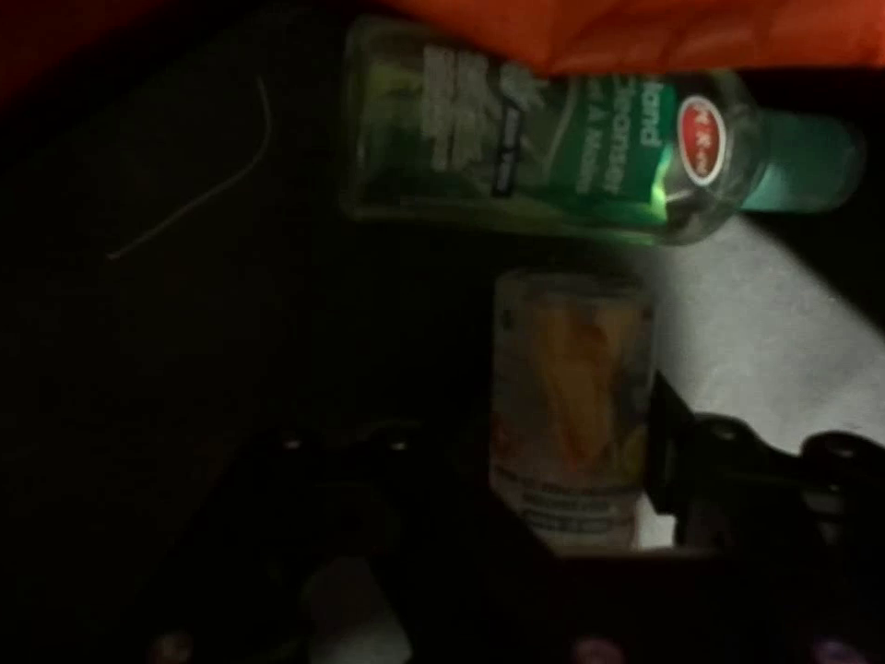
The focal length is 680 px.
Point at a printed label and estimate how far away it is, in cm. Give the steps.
Position in the image: (702, 123)
Edges: (699, 95), (706, 185)
Size in pixels = √((706 − 699)² + (185 − 95)²) = 90 px
True size ≈ 1.8 cm
Depth = focal length × true size / size in pixels = 680 × 1.8 / 90 = 13.6 cm
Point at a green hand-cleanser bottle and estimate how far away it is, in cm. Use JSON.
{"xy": [624, 155], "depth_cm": 13.3}
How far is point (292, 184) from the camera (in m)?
0.146
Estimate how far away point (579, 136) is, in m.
0.130
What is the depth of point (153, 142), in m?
0.138
